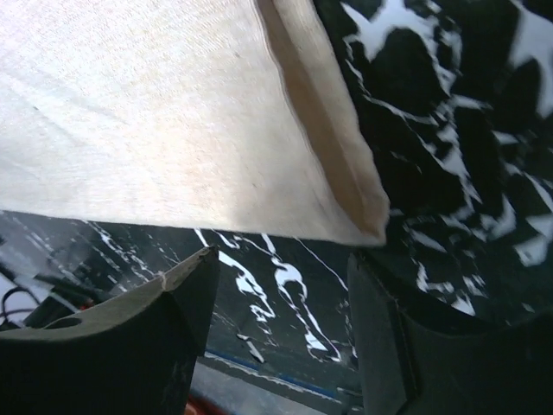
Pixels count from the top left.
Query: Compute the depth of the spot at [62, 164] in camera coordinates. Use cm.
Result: 24.3 cm.
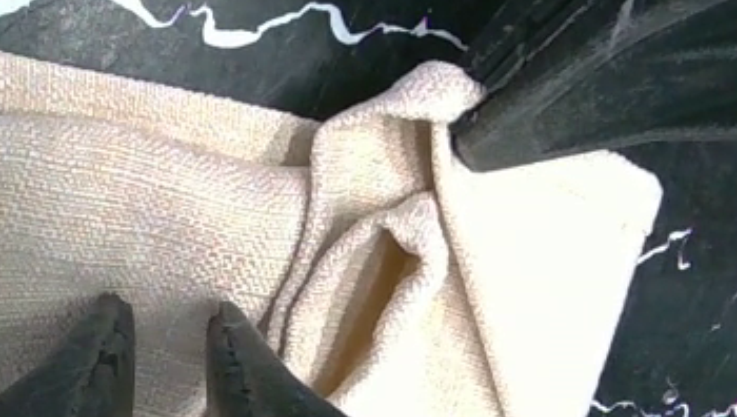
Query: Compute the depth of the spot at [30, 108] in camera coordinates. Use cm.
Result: 12.8 cm.
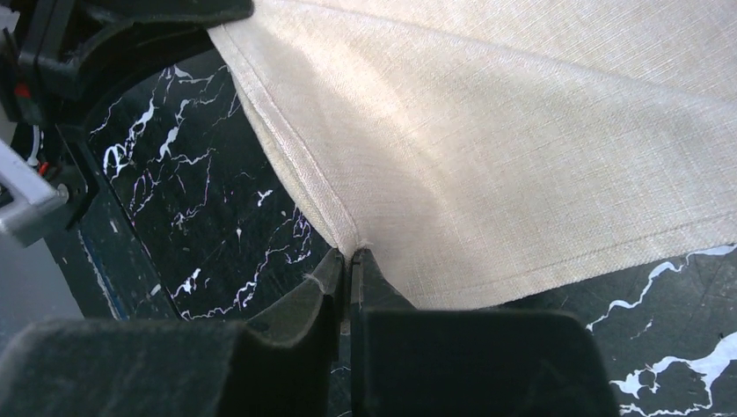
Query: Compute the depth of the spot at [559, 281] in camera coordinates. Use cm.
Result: 17.5 cm.
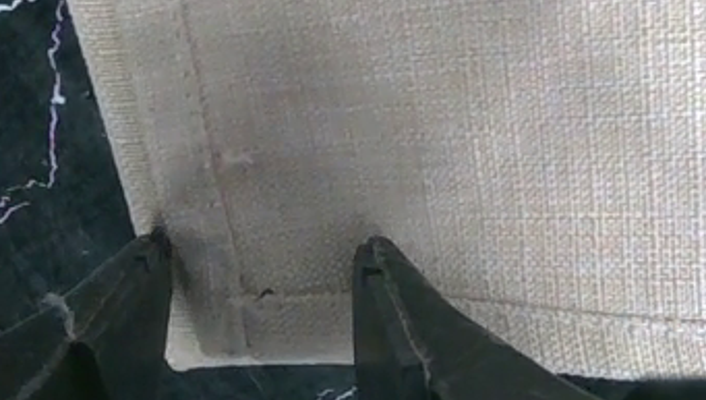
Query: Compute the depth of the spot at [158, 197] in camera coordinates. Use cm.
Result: 15.5 cm.
